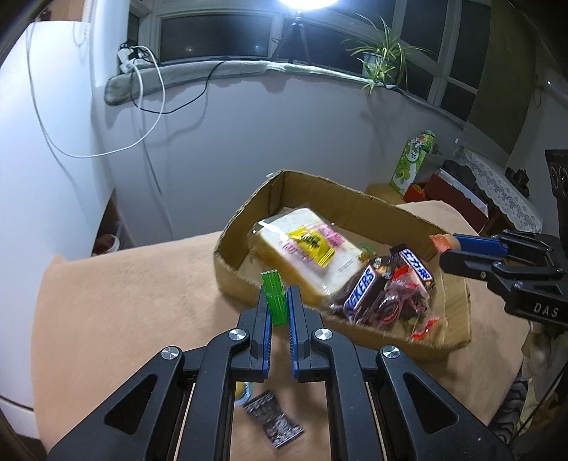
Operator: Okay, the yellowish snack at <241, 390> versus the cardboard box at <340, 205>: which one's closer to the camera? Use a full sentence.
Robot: Between the yellowish snack at <241, 390> and the cardboard box at <340, 205>, the lens is nearest to the yellowish snack.
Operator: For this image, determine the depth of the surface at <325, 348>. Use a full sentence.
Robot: The estimated depth of the surface at <325, 348> from the camera is 7.5 cm.
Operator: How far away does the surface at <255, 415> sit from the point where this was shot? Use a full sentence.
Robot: Looking through the camera, the surface at <255, 415> is about 13.2 cm away.
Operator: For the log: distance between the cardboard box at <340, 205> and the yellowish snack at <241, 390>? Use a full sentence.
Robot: The distance of the cardboard box at <340, 205> from the yellowish snack at <241, 390> is about 24.3 cm.
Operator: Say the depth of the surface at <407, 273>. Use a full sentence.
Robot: In this image, the depth of the surface at <407, 273> is roughly 22.8 cm.
